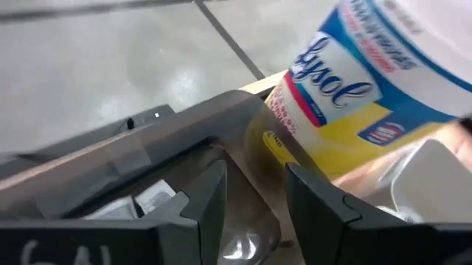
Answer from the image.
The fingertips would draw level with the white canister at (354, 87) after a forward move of 4 cm.
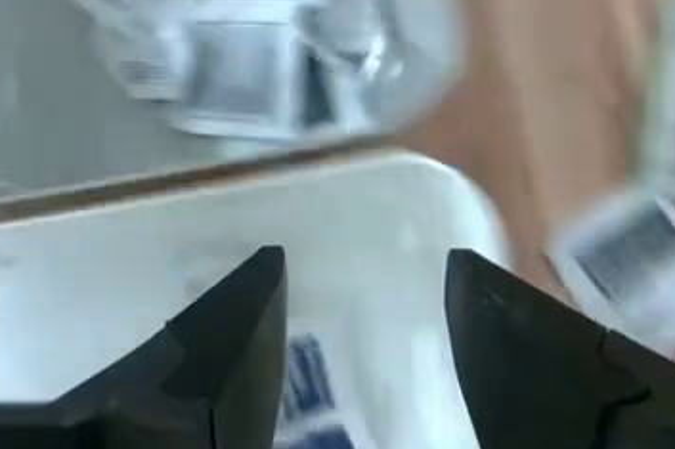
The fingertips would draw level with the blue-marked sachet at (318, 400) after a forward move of 8 cm.
